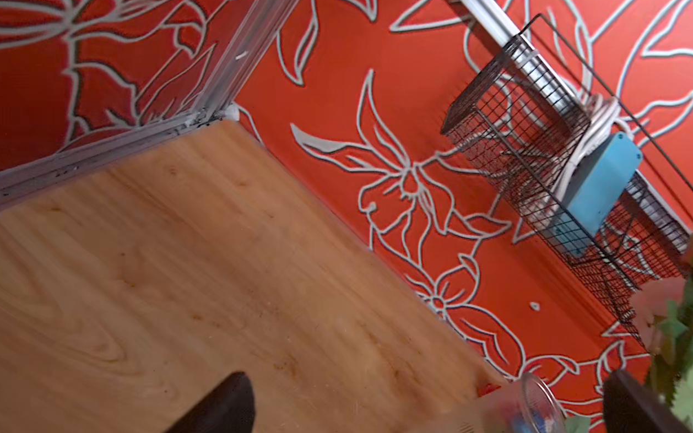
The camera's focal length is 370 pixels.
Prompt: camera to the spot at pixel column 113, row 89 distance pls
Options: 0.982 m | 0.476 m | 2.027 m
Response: 0.476 m

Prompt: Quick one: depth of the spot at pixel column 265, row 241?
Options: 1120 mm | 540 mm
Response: 540 mm

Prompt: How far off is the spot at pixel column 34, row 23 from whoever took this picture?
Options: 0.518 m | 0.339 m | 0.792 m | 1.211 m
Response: 0.339 m

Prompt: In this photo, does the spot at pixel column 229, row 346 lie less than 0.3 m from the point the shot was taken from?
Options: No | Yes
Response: No

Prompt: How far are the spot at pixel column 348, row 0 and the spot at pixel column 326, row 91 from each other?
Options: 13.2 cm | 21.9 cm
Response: 13.2 cm

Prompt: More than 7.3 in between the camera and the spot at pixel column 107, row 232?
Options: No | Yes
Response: Yes

